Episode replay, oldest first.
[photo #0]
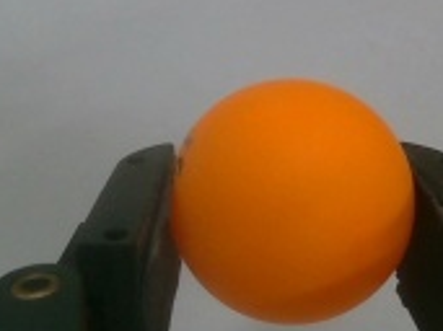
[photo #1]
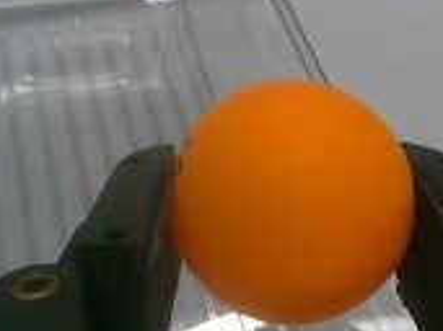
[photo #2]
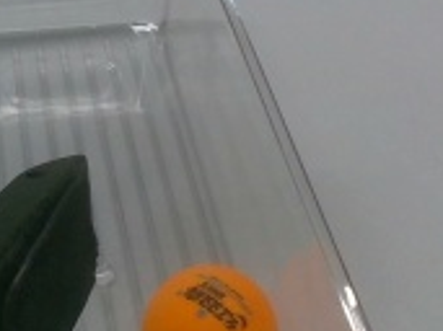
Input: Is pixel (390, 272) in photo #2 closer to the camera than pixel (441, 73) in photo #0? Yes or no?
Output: yes
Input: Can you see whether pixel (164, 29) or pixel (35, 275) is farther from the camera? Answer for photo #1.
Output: pixel (164, 29)
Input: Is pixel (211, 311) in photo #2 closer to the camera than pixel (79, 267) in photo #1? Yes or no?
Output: no
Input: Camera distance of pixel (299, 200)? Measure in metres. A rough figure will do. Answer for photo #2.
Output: approximately 0.23 m
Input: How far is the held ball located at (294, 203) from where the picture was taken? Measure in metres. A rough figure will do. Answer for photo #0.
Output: approximately 0.07 m
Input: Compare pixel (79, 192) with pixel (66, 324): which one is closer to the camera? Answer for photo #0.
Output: pixel (66, 324)
